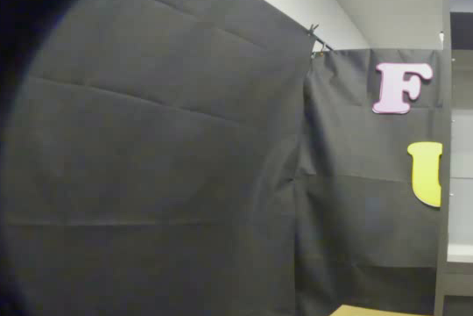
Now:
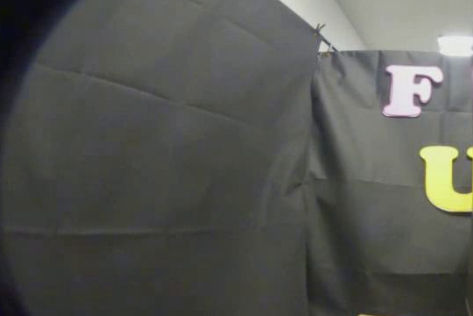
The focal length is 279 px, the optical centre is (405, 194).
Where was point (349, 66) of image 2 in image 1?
[340, 65]
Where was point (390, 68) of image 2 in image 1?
[380, 66]
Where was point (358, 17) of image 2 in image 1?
[357, 14]
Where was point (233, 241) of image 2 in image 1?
[224, 233]
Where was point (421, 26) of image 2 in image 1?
[420, 23]
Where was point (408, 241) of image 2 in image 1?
[393, 235]
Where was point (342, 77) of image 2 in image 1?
[333, 76]
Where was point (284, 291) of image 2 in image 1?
[274, 281]
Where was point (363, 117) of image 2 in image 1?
[353, 114]
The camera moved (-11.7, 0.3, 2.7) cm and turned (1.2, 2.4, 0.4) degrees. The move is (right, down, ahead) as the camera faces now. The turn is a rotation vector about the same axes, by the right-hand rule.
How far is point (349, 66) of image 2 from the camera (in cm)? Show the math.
In image 1: (340, 65)
Lens distortion: too large to triangulate
Depth by eye ≈ 138.9 cm
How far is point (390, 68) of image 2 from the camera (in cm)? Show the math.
In image 1: (380, 66)
Lens distortion: too large to triangulate
Depth by eye ≈ 141.6 cm
